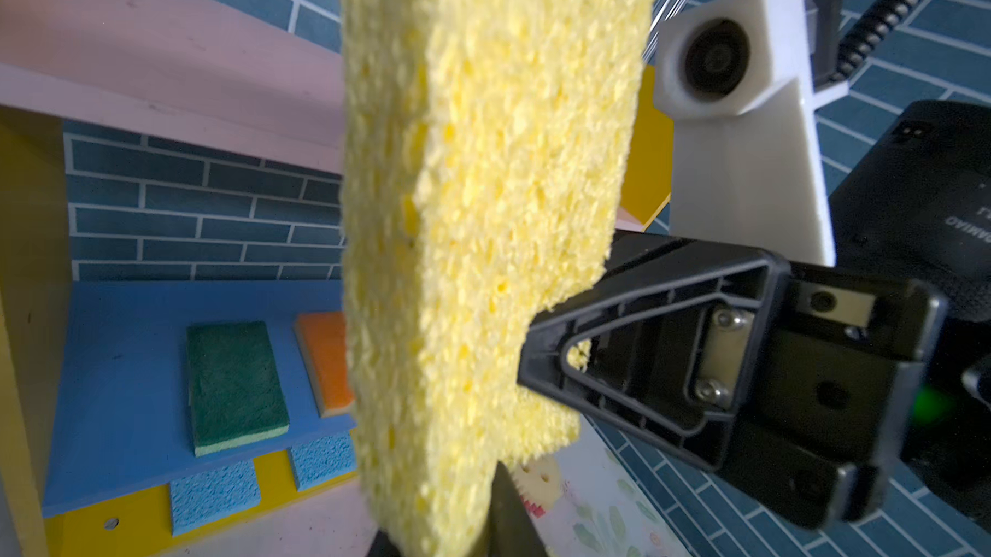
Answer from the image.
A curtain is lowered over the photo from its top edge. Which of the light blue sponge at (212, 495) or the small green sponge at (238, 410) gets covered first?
the small green sponge
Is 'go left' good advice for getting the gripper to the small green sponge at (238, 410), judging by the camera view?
yes
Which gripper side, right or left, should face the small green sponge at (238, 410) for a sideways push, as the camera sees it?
left
